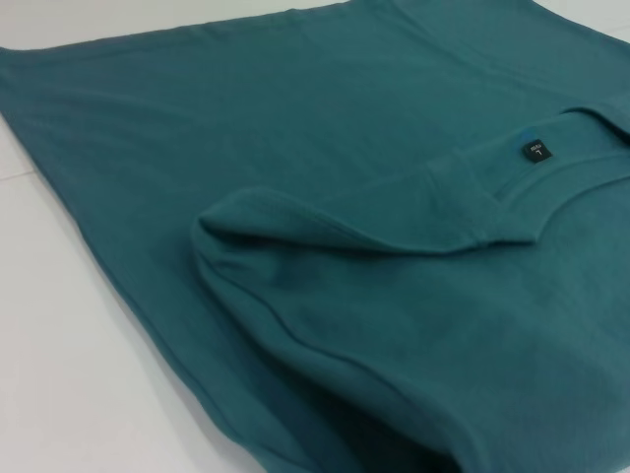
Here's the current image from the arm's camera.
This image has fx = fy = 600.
The shirt at pixel <325, 295> lies at roughly 271 mm from the camera.
The camera sees the label at pixel <536, 151> at a depth of 390 mm.
Going straight from the label at pixel <536, 151> to the shirt at pixel <325, 295> covers 201 mm.
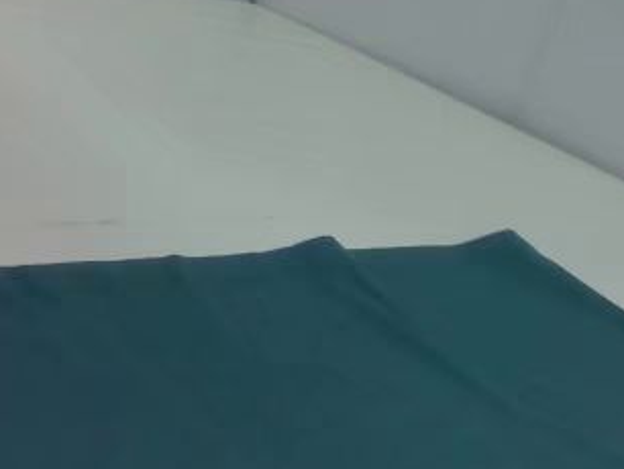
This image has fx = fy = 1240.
The surface at <304, 378> lies at roughly 538 mm from the camera.
The camera sees the shirt at pixel <241, 419> at a depth of 490 mm.
Going straight from the shirt at pixel <241, 419> to the surface at <445, 137> covers 611 mm.
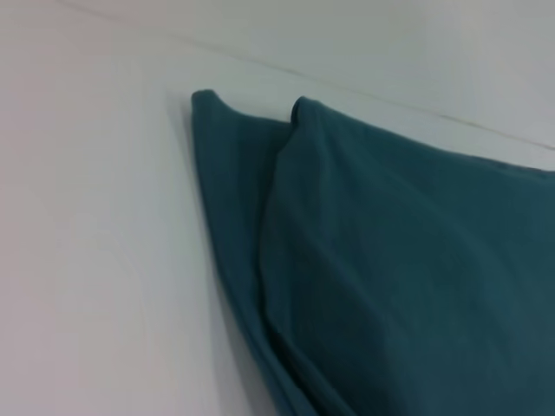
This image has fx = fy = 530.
The blue shirt at pixel <390, 261> lies at roughly 285 mm from the camera.
The camera sees the surface at <517, 304> at a depth of 321 mm.
Going straight from the blue shirt at pixel <390, 261> to the surface at <279, 315> covers 80 mm.
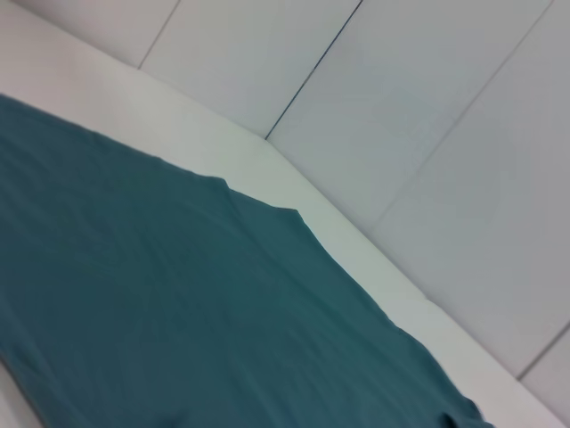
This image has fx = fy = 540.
The surface at <497, 348> lies at roughly 907 mm from the camera.
The camera sees the surface at <508, 60> at a depth of 1015 mm.
Going straight from the panelled wall at pixel <428, 107> to the surface at <396, 63> covers 137 mm.
